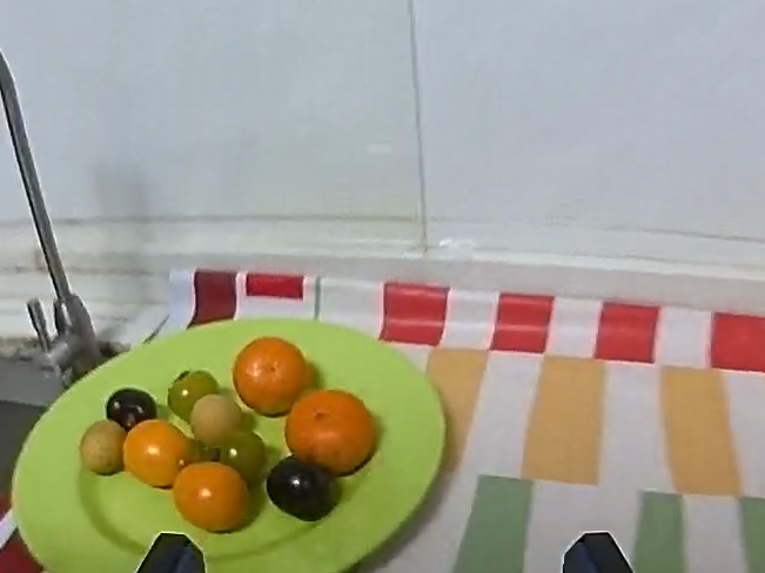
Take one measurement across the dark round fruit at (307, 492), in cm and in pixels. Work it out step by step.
Physical span ≈ 3.2 cm
Edge pixels: (270, 471), (332, 506)
Span in the image = √((332 - 270)² + (506 - 471)²) = 71 px
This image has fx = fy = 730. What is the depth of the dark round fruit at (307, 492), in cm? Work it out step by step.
Depth = focal length × physical span / span in the image = 730 × 3.2 / 71 = 32.9 cm
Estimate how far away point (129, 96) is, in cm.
45.0
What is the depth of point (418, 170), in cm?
43.4
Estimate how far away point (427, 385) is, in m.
0.372
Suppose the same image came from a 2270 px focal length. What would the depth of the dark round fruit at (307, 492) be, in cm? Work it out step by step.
Depth = focal length × physical span / span in the image = 2270 × 3.2 / 71 = 102.3 cm
